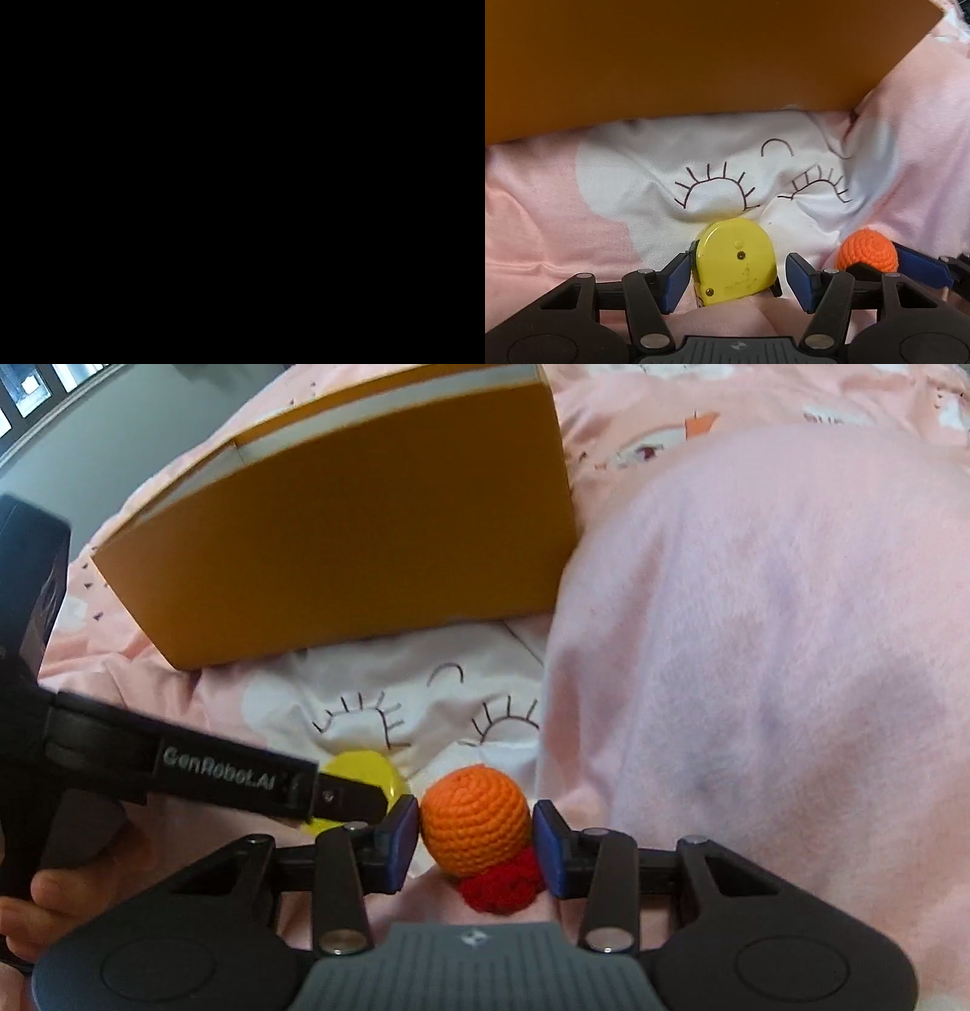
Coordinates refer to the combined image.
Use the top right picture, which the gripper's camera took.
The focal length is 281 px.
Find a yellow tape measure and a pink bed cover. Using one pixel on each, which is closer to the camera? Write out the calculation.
Yellow tape measure: at (735, 261), depth ≈ 14.6 cm
Pink bed cover: at (548, 212), depth ≈ 12.5 cm
Comparison: 12.5 < 14.6
Answer: pink bed cover
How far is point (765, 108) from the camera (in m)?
0.18
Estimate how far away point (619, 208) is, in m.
0.14
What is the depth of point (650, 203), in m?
0.16
